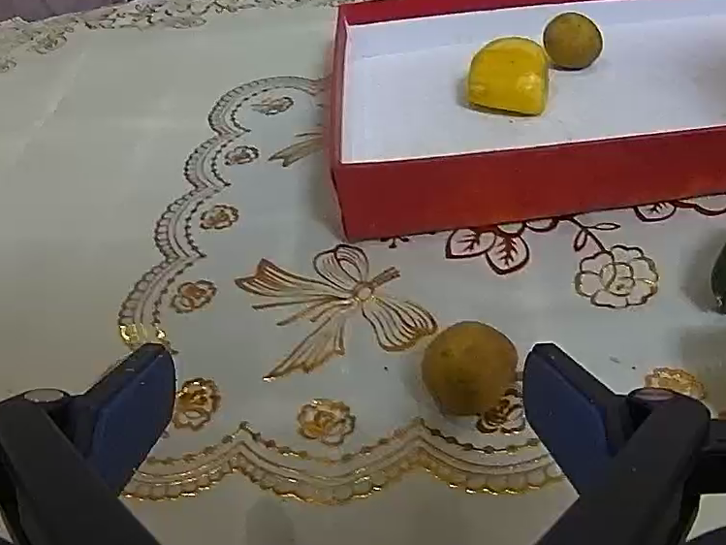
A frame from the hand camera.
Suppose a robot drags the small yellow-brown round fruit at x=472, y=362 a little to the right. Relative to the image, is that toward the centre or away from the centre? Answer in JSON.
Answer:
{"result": "away from the centre"}
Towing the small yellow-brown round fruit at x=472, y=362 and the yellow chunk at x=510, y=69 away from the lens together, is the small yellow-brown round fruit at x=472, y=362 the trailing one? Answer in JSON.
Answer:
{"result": "yes"}
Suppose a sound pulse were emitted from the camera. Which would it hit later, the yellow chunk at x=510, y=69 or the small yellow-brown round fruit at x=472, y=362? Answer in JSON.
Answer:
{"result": "the yellow chunk"}
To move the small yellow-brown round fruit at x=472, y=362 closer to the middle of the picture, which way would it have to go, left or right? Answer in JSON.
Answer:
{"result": "left"}
